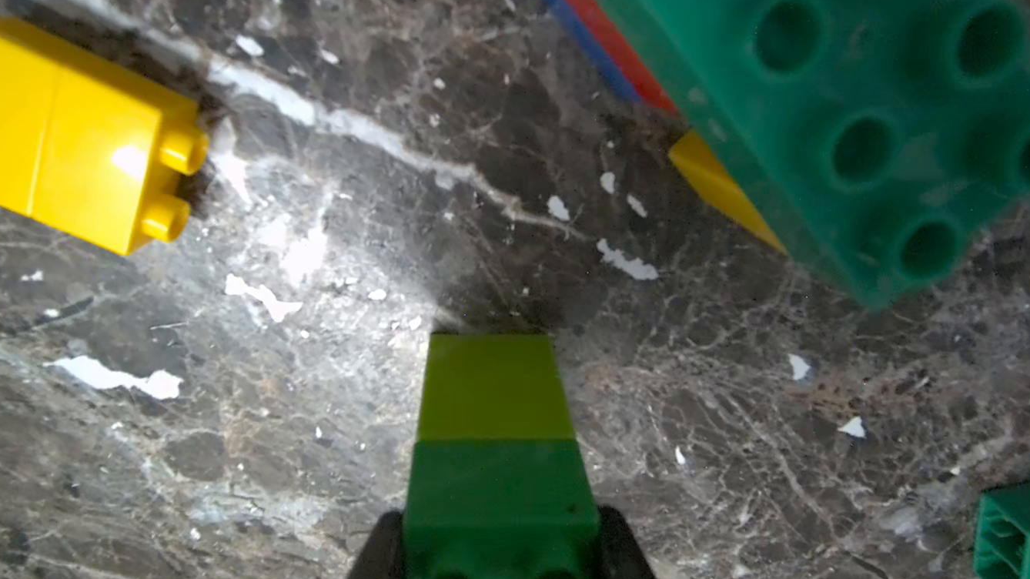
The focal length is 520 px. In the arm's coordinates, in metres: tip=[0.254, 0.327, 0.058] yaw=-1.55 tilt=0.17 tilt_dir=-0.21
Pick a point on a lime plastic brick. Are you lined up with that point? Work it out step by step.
Lime plastic brick: pixel (492, 391)
Going straight down, the gripper lands at: (494, 533)
Error right in the picture: about 0.000 m
Error up in the picture: about 0.013 m
Picture right, in the arm's axes = (cos(yaw), sin(yaw)) = (cos(-1.55), sin(-1.55)) = (0.021, -1.000)
Picture up, in the arm's axes = (-sin(yaw), cos(yaw)) = (1.000, 0.021)
Move = error right * picture right + error up * picture up = 0.000 * (0.021, -1.000) + 0.013 * (1.000, 0.021) = (0.013, 0.000) m
Goal = tip + move = (0.254, 0.327) + (0.013, 0.000) = (0.267, 0.327) m
Length of the move = sqrt(0.013^2 + 0.000^2) = 0.013 m
Lined up (within 0.02 m)? 0.013 < 0.02, so yes
